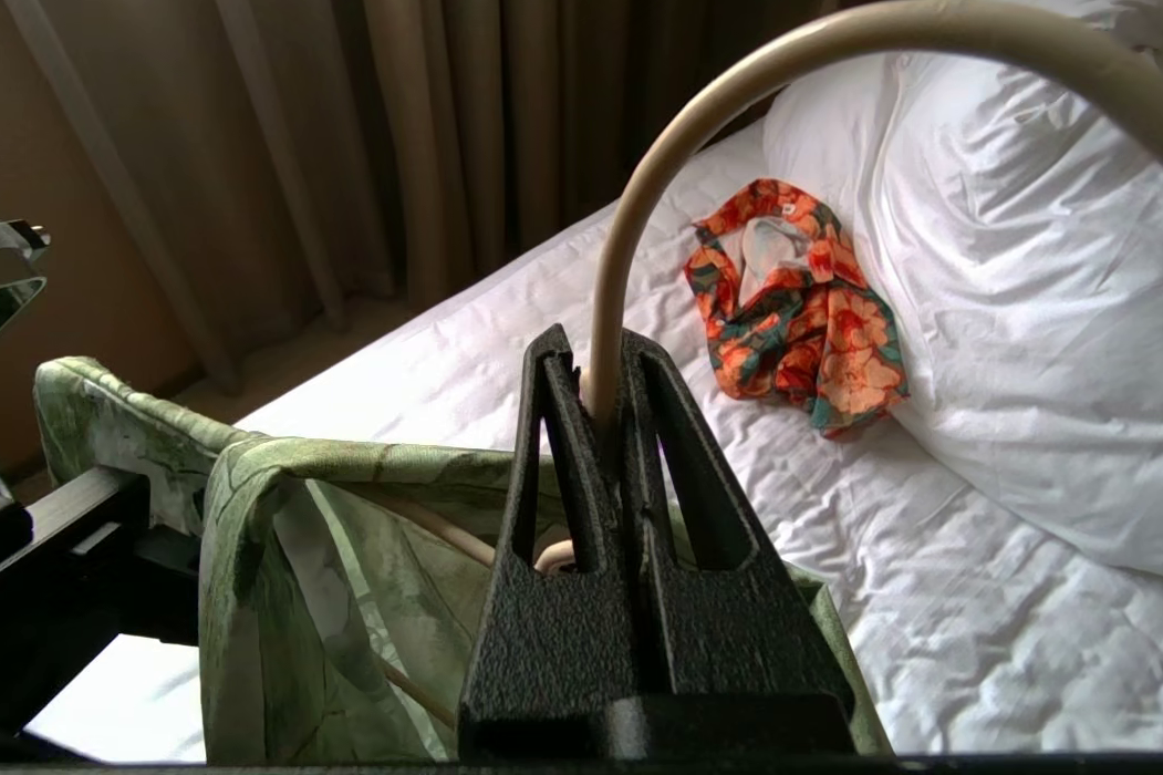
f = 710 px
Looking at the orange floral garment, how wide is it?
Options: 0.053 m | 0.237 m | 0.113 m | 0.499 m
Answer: 0.237 m
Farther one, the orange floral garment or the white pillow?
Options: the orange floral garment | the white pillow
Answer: the orange floral garment
